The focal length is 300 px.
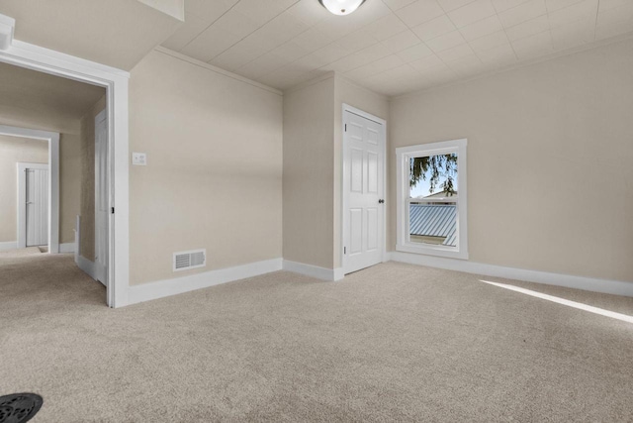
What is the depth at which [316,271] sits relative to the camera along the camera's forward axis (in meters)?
3.89

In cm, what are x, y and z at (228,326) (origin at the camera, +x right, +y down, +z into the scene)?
(-68, 90, 231)

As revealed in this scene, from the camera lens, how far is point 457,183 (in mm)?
4188

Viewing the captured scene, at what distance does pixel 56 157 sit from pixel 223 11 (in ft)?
18.0

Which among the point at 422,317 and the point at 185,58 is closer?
the point at 422,317

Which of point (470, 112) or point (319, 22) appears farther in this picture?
point (470, 112)

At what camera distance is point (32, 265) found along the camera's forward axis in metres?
4.62

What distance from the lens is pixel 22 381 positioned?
62.6 inches

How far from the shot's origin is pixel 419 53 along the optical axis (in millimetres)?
3311

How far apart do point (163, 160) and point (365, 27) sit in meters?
2.42

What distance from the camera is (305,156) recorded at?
4.07 metres

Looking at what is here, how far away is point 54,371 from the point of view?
169 cm

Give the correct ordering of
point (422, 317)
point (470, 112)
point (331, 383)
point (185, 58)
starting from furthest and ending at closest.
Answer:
point (470, 112), point (185, 58), point (422, 317), point (331, 383)

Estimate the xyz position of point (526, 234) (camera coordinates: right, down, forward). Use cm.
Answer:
(257, 28, 361)

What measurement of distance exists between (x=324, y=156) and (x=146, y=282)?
2.48 meters

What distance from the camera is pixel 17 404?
1.41 m

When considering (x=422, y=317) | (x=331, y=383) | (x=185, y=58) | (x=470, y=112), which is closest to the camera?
(x=331, y=383)

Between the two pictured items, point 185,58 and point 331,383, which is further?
point 185,58

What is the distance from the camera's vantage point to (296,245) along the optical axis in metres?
4.19

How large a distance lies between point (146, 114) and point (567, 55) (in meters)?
4.61

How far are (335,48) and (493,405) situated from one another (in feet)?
10.7

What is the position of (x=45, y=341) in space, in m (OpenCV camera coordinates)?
(-1.88, 0.90, 2.06)

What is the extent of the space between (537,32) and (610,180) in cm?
171
